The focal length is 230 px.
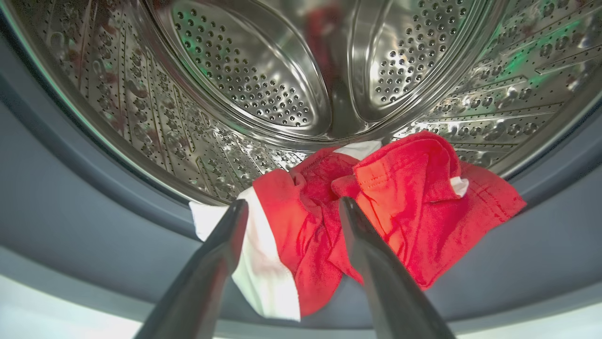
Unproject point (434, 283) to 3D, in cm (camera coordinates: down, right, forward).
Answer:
(6.6, 8.5, 14.6)

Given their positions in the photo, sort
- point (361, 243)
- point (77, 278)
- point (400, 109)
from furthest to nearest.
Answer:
point (400, 109), point (77, 278), point (361, 243)

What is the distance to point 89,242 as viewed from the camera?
4.57 inches

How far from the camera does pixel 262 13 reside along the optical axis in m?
0.327

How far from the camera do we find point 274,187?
18.6 centimetres

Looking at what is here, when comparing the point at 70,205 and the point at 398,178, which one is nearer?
the point at 70,205

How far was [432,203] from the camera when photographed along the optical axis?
16.4cm

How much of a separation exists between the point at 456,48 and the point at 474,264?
1.037 feet

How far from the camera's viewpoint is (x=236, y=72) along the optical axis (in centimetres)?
39.0

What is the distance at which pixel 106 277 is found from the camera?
0.117 m

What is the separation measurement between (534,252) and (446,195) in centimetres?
5.6

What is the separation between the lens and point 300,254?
6.54 inches

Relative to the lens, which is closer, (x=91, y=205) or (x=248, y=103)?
(x=91, y=205)

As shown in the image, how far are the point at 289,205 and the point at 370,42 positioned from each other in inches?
11.86

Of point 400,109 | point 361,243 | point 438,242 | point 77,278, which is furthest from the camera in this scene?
point 400,109

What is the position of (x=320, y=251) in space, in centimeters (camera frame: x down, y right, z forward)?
(5.1, 1.3, 16.7)

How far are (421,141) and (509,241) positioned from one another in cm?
8.3

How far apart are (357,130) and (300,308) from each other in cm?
34.9

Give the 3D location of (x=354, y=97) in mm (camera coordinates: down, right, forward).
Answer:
(-146, 91, 399)

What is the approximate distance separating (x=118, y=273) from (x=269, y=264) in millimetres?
88

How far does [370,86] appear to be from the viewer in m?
0.384

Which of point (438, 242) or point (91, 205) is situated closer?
point (91, 205)

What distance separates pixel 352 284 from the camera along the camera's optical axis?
0.538ft
